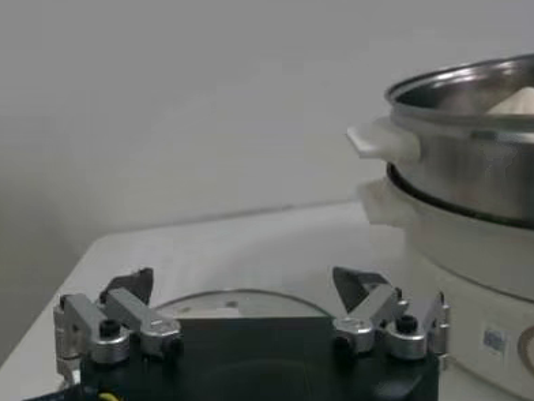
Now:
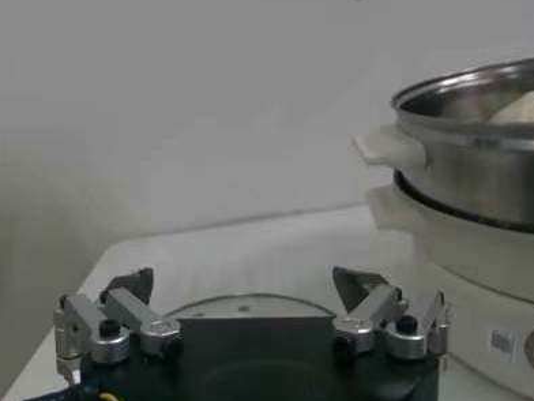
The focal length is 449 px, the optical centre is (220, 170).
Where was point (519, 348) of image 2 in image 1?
[512, 347]
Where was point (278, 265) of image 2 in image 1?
[267, 260]
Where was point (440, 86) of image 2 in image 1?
[435, 81]
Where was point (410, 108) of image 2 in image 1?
[405, 100]
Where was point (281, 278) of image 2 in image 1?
[270, 274]
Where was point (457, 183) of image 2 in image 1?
[452, 177]
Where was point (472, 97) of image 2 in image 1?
[466, 93]
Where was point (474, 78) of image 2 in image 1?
[470, 73]
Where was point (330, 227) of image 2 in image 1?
[320, 223]
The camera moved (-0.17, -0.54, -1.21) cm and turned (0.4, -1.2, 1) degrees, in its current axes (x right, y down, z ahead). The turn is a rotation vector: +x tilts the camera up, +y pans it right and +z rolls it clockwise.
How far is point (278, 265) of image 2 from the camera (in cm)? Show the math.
Match in image 1: (267, 260)
Lens distortion: small
With the camera's turn undone = (267, 260) rotated by (-0.4, 1.2, -1) degrees = (278, 263)
Parallax in y = 263 − 265 = -2 px, too small to triangulate
Estimated depth ≈ 61.2 cm
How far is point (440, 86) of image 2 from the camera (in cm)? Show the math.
Match in image 1: (435, 81)
Lens distortion: small
With the camera's turn undone = (435, 81) rotated by (-0.4, 1.2, -1) degrees = (445, 80)
Parallax in y = 80 − 86 = -6 px, too small to triangulate
Estimated depth ≈ 45.4 cm
